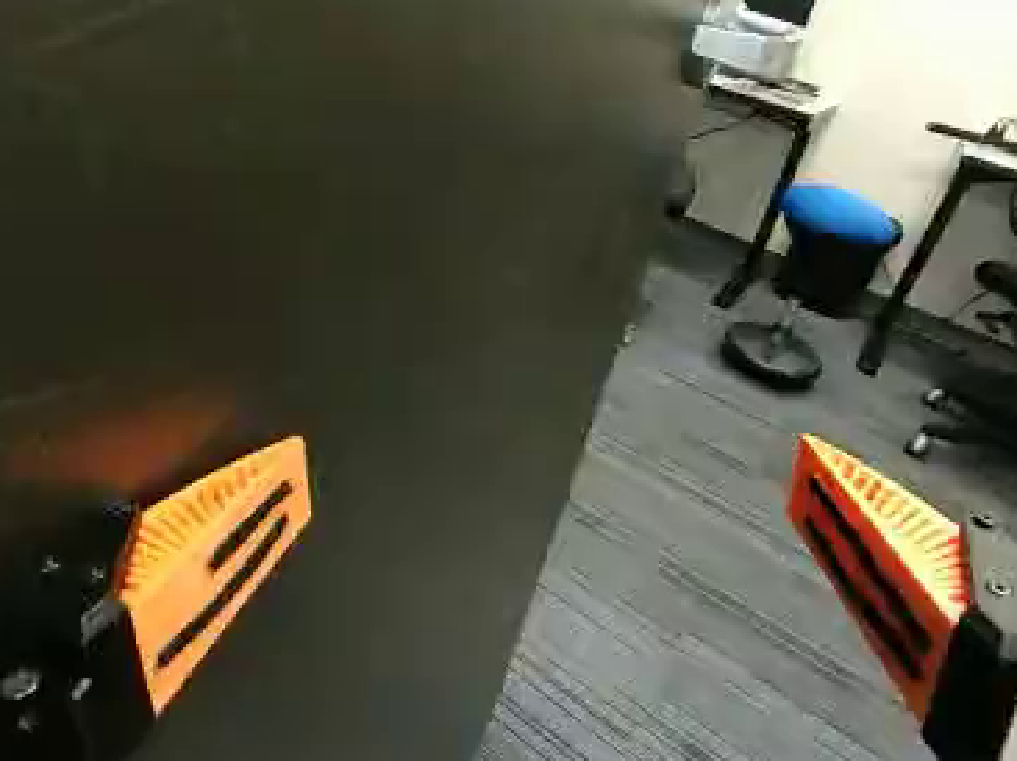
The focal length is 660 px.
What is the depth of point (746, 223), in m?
2.999
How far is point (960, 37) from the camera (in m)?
2.340
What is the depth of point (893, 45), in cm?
245.8
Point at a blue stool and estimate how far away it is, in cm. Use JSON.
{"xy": [846, 234], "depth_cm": 177.7}
